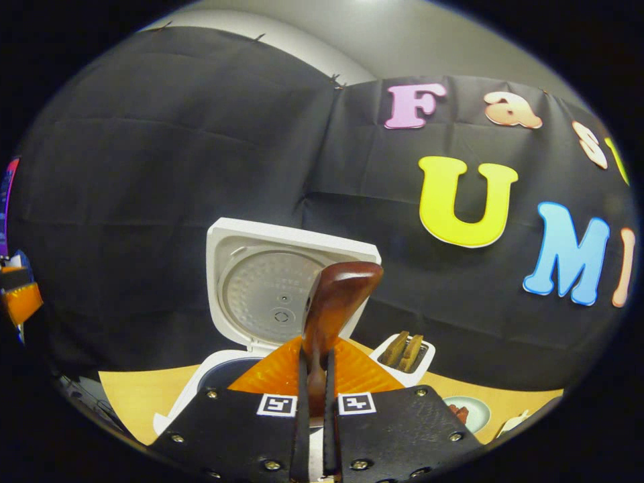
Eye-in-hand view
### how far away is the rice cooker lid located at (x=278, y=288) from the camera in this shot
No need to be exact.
Roughly 27 centimeters from the viewpoint.

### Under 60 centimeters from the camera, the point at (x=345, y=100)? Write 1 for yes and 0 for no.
0

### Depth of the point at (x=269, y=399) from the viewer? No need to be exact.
That's 6 centimeters.

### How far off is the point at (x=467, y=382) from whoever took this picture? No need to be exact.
I'd estimate 44 centimeters.

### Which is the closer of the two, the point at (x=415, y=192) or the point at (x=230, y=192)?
That's the point at (x=415, y=192).

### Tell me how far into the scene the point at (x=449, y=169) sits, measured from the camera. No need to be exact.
About 61 centimeters from the camera.

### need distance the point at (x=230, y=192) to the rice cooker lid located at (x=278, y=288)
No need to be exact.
Close to 73 centimeters.

